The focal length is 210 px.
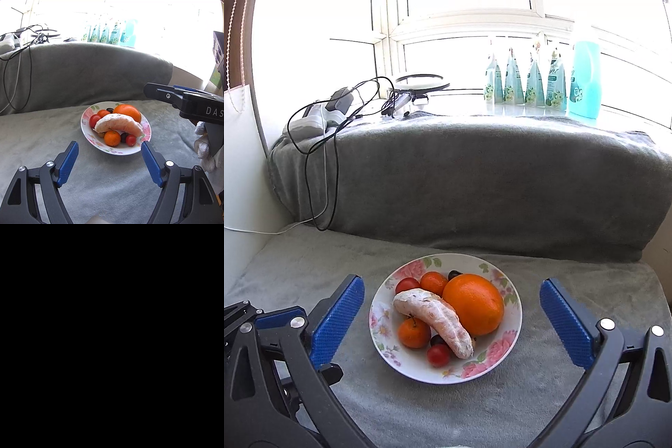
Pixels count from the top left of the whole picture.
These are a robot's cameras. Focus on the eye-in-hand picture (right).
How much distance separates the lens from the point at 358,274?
1.046ft

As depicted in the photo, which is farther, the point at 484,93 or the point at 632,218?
the point at 484,93

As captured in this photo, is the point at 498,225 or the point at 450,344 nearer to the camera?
the point at 450,344

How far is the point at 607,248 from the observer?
288 mm

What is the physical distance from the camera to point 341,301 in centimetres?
8.5

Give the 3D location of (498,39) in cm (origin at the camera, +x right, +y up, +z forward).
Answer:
(14.4, 52.2, 42.2)

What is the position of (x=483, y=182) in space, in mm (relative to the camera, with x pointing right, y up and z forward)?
(50, 57, 288)

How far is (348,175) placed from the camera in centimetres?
33.4

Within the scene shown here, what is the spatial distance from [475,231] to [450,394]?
245 millimetres

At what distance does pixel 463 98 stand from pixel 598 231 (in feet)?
2.662

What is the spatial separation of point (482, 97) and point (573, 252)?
811mm

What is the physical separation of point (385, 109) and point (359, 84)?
0.097 metres

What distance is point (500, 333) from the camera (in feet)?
0.688

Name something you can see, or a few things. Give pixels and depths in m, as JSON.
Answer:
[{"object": "teal bottle", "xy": [583, 79], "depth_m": 0.372}, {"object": "peeled pomelo segment", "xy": [436, 317], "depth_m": 0.189}, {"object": "blanket-covered backrest", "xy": [483, 180], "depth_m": 0.286}, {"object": "floral white plate", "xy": [485, 367], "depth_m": 0.174}]

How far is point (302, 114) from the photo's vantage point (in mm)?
351

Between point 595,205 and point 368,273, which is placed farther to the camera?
point 368,273

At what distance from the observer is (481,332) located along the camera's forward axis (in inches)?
7.94

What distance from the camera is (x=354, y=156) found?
309mm
